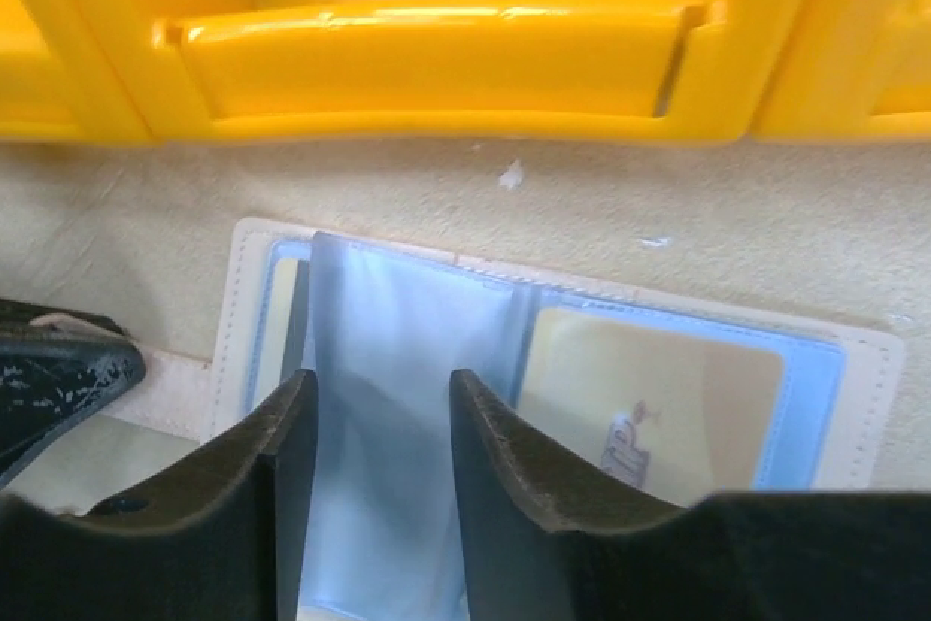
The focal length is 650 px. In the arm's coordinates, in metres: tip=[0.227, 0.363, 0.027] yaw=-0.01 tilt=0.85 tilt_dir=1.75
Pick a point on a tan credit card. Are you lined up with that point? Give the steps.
Tan credit card: pixel (654, 399)
Spot straight below the gripper: (399, 371)
Gap right in the picture ≈ 0.063 m
Gap up in the picture ≈ -0.005 m
Picture right, in the arm's axes = (cos(yaw), sin(yaw)) = (cos(-0.01), sin(-0.01)) = (1.000, -0.010)
Picture up, in the arm's axes = (-sin(yaw), cos(yaw)) = (0.010, 1.000)
Move = gap right × picture right + gap up × picture up = 0.063 × (1.000, -0.010) + (-0.005) × (0.010, 1.000) = (0.063, -0.006) m
Target = tip + move = (0.227, 0.363) + (0.063, -0.006) = (0.290, 0.357) m
Distance to move = √(0.063² + (-0.006)²) = 0.063 m
Lined up (within 0.02 m)? 0.063 ≥ 0.02, so no
